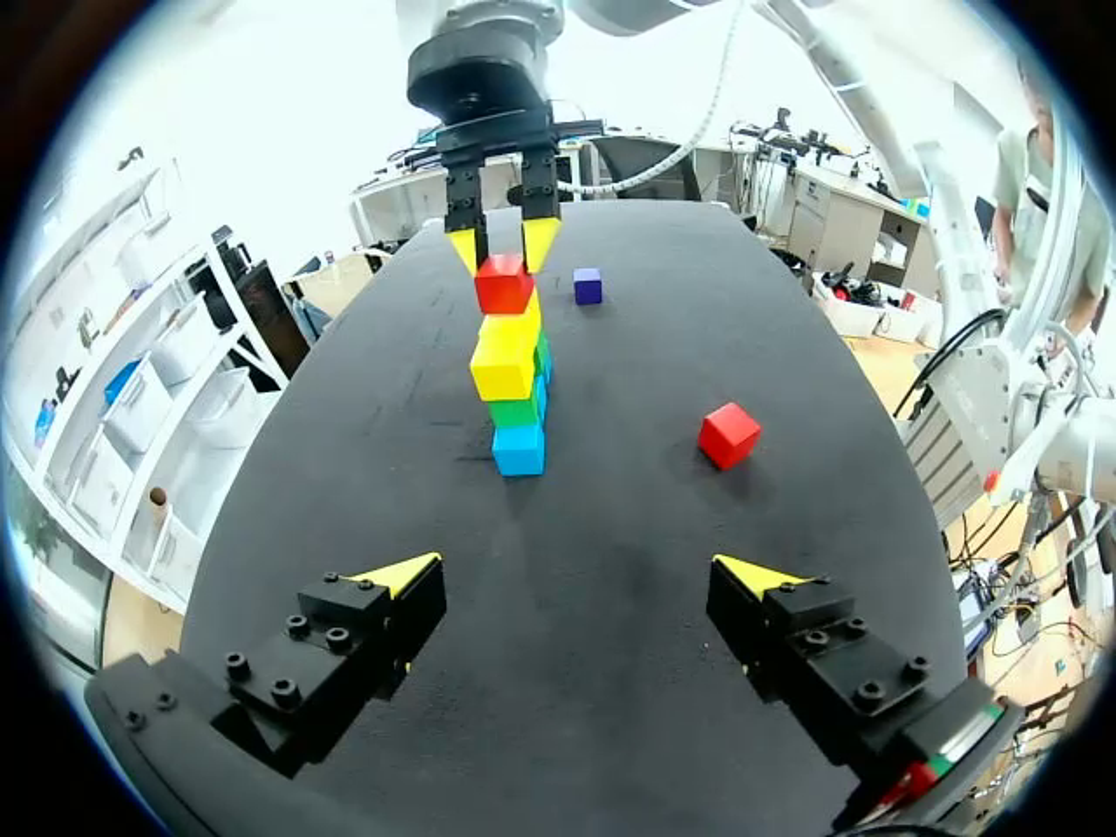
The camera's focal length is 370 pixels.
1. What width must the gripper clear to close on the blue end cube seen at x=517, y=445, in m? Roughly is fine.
0.03 metres
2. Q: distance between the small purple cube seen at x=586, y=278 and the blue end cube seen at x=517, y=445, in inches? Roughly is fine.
9 inches
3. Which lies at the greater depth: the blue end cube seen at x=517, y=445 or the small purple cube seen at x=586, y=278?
the small purple cube
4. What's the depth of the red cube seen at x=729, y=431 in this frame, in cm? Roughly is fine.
23 centimetres
